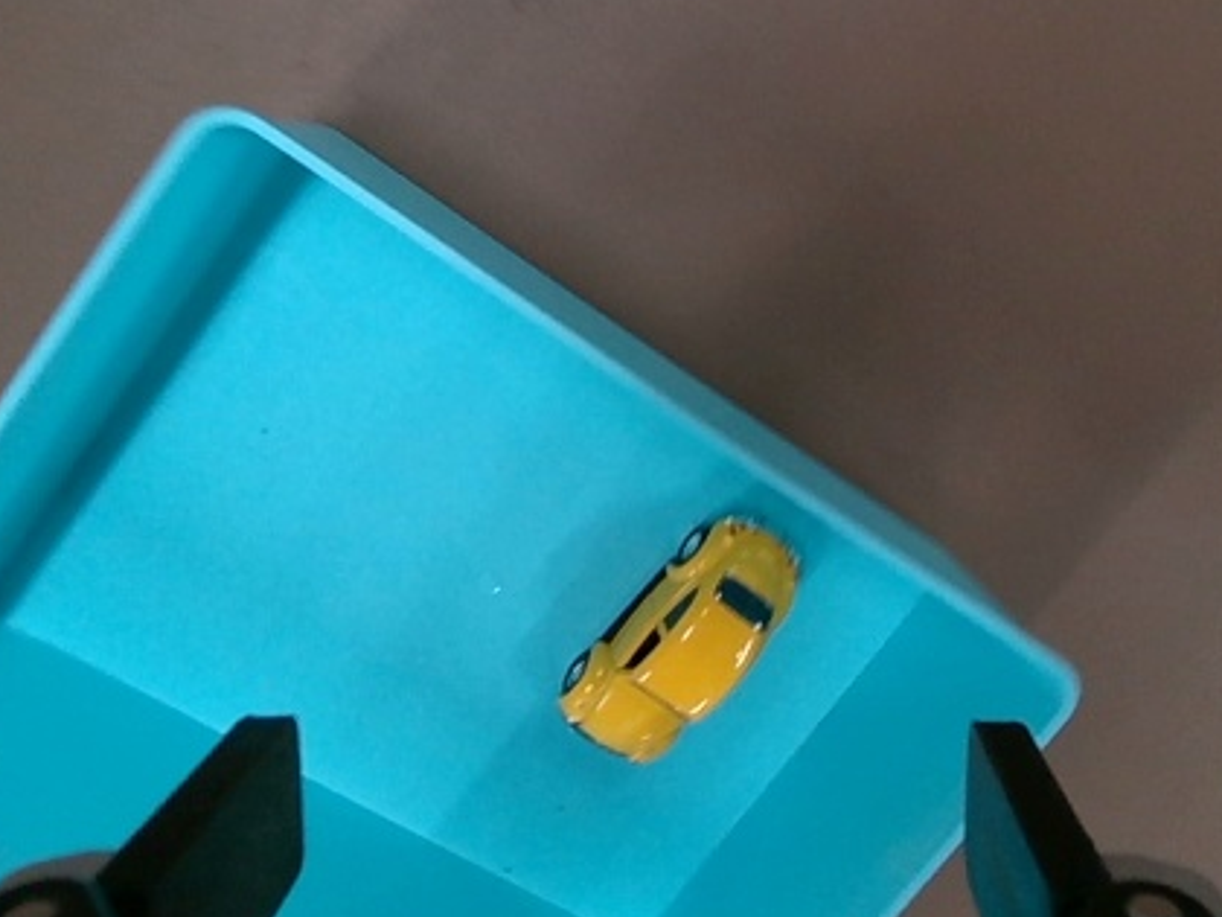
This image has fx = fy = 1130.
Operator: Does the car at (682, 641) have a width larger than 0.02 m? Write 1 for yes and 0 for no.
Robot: 1
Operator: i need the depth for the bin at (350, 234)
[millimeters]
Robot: The range from the camera to the bin at (350, 234) is 396 mm.
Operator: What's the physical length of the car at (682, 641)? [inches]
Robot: At full length, the car at (682, 641) measures close to 4.1 in.
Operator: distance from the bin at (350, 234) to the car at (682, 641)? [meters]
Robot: The bin at (350, 234) and the car at (682, 641) sit about 0.188 m from each other.
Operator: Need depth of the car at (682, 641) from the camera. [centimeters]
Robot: The z-distance from the camera to the car at (682, 641) is 40.9 cm.
